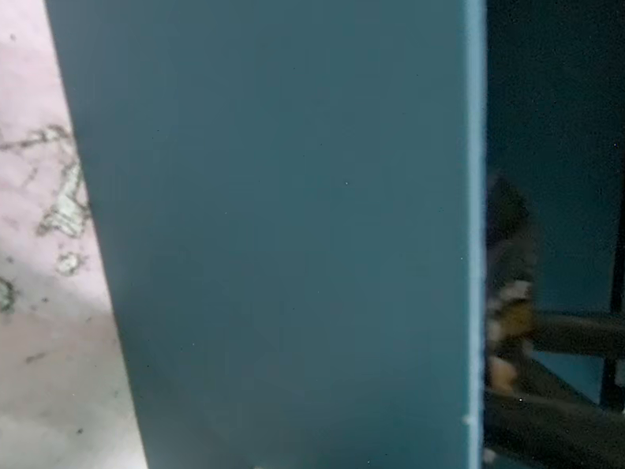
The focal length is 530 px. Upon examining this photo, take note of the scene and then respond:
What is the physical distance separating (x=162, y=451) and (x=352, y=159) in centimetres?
7.6

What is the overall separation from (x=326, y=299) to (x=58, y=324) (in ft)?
0.176

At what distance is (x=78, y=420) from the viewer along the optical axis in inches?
3.79

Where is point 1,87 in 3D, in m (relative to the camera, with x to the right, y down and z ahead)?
(-0.050, -0.022, 0.081)

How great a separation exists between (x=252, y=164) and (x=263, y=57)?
0.013 meters

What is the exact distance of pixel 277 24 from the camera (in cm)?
6.0

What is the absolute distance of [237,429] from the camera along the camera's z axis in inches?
3.44

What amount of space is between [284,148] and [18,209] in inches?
1.97

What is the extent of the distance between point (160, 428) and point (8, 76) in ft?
0.220

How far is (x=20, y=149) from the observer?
8.4cm

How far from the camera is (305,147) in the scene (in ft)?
0.208

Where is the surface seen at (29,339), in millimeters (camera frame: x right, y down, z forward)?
(-50, 17, 87)

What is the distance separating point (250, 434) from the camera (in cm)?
8.6

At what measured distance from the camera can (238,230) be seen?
0.242ft

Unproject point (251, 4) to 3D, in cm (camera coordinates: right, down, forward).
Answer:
(-0.7, -2.5, 6.2)

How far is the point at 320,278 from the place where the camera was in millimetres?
68

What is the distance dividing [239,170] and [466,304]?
32 mm

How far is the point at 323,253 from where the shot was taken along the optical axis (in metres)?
0.067
